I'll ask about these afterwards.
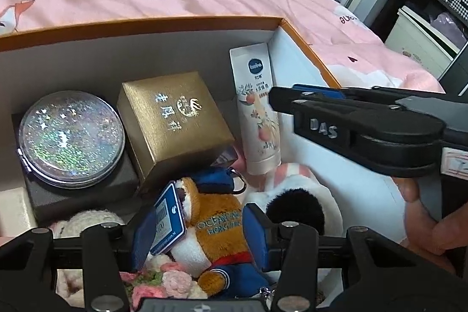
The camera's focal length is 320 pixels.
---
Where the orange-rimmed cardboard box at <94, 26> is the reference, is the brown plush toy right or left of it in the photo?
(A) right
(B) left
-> (A)
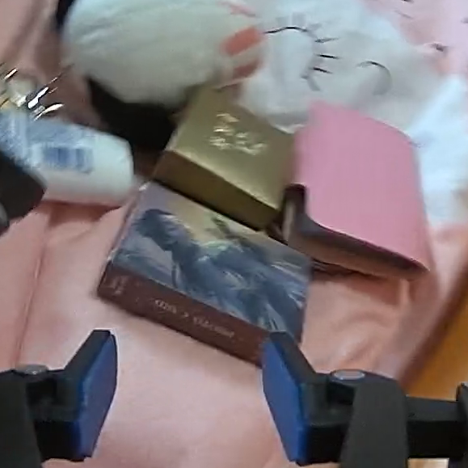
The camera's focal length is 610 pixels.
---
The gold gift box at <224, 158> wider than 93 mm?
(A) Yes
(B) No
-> (B)
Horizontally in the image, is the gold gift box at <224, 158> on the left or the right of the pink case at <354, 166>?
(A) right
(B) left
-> (B)
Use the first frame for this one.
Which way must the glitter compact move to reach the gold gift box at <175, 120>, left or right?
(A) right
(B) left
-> (A)
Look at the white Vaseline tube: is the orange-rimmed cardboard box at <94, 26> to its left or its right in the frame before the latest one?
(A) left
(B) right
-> (A)
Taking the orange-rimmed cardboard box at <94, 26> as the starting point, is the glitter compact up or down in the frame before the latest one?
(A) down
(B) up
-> (A)
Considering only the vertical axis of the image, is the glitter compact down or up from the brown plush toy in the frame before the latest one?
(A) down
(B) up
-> (B)
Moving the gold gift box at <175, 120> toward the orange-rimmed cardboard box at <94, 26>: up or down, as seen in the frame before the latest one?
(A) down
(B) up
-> (B)
